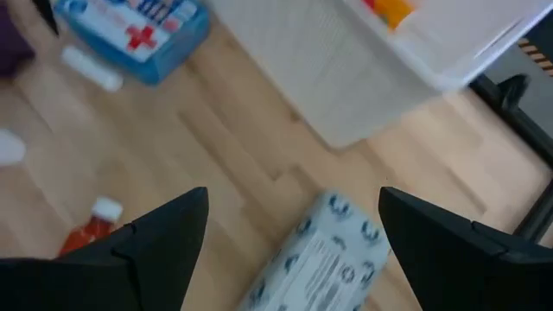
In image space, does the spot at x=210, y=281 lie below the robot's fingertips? yes
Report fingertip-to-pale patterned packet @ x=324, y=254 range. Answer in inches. 8.9
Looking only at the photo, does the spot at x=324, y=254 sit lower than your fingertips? yes
